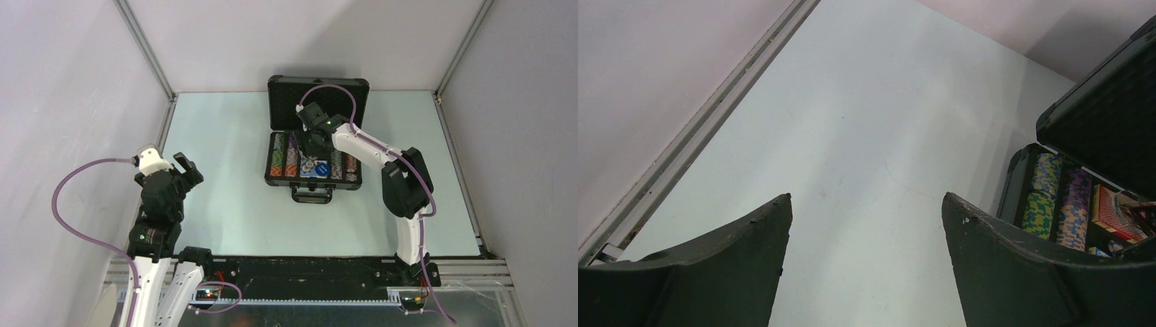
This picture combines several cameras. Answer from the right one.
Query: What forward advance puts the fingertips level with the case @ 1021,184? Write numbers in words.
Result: Seventeen centimetres.
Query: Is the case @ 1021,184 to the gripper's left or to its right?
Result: Right.
